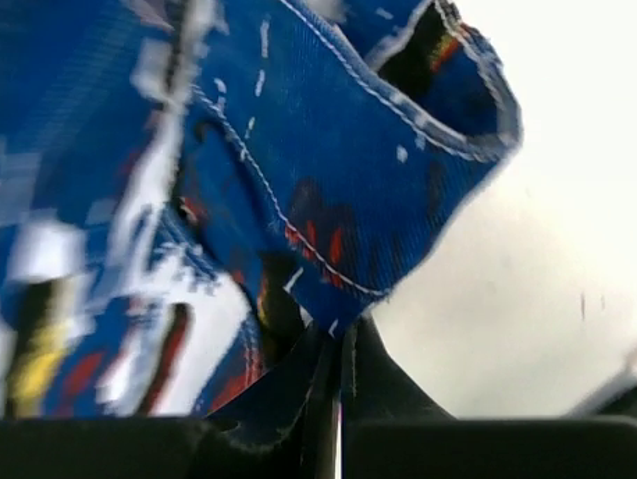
the spot at pixel (148, 350) range from camera	25.2 cm
far object the spot at pixel (170, 254) vs the spot at pixel (401, 61)	the spot at pixel (170, 254)
range the spot at pixel (49, 453) to the spot at pixel (105, 375)	24.6 cm
the spot at pixel (49, 453) z-depth	3.4 cm
